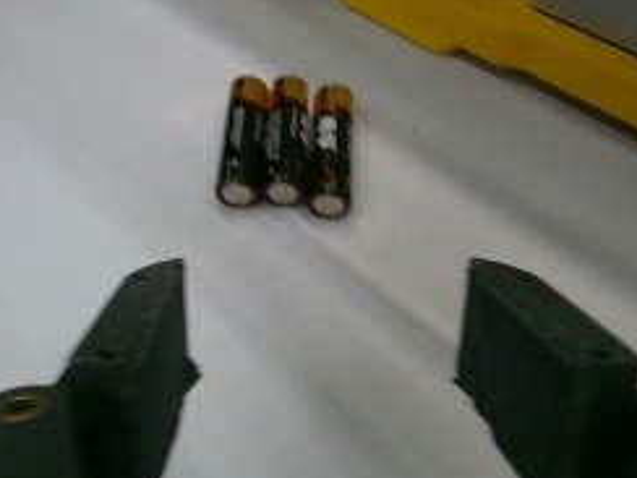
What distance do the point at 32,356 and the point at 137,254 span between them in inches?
1.61

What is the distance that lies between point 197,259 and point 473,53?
5.11 inches

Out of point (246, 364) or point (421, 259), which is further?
point (421, 259)

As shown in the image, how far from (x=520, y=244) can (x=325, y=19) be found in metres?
0.129

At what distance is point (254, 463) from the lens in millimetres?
132

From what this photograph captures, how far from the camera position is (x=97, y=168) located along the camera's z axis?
0.615 feet

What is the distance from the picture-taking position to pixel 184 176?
187 millimetres

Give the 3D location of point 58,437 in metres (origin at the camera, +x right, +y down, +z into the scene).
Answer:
(-0.027, 0.021, 0.057)

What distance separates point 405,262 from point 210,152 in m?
0.076

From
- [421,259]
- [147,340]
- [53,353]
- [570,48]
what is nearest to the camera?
[147,340]

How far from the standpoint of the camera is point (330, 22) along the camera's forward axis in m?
0.241

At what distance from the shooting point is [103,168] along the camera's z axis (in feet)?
0.615

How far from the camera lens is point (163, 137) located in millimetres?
198

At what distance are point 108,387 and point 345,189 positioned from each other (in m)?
0.119

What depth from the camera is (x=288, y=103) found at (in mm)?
189

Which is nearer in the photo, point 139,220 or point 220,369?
point 220,369

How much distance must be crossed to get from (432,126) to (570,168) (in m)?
0.047

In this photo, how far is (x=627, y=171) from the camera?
0.641 ft

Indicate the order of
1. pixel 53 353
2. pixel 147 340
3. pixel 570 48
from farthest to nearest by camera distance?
pixel 570 48 > pixel 53 353 > pixel 147 340

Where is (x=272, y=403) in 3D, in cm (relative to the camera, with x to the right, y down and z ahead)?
(-1.2, 4.2, 14.1)

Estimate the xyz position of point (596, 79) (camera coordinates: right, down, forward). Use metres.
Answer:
(0.091, -0.052, 0.197)

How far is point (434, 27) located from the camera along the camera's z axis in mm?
222

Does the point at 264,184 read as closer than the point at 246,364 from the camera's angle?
No
